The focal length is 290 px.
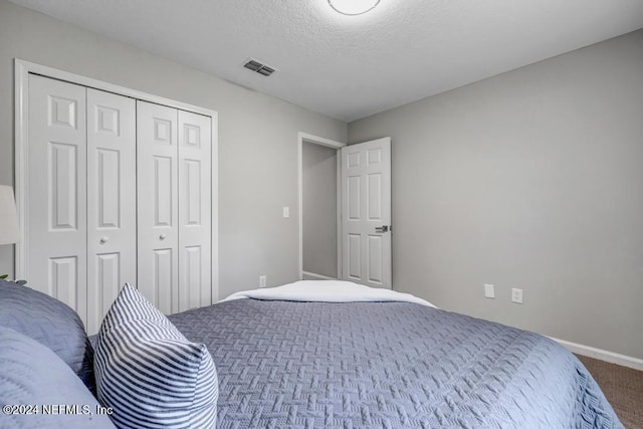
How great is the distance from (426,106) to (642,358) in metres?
2.76

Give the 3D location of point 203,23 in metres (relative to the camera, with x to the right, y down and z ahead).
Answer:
(-0.83, -1.34, 2.01)

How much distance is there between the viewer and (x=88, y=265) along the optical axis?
207 centimetres

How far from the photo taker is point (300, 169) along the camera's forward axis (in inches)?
139

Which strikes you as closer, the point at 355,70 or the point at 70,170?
the point at 70,170

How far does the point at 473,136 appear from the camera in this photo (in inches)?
114

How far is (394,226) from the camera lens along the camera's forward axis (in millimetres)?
3549

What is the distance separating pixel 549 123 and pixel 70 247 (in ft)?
12.6

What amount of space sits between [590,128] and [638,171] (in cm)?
45

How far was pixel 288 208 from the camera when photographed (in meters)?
3.40

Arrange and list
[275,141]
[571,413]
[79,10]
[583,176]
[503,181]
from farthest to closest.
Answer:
[275,141] > [503,181] > [583,176] > [79,10] > [571,413]

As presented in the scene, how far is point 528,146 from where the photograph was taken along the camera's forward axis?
2.55 metres

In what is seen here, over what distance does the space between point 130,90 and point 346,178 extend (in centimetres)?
254

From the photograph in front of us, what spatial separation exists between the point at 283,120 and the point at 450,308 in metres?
2.79

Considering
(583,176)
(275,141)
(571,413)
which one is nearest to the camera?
(571,413)

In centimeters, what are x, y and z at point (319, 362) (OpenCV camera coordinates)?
(0, 49, 95)

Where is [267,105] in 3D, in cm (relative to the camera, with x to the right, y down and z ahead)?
(-60, -120, 318)

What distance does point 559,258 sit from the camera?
7.84 ft

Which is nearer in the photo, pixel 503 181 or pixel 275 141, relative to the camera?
pixel 503 181

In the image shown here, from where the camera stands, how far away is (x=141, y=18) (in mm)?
1955

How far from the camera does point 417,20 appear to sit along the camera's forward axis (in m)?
1.96

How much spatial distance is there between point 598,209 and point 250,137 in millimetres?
3105

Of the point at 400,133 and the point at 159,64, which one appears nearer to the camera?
the point at 159,64
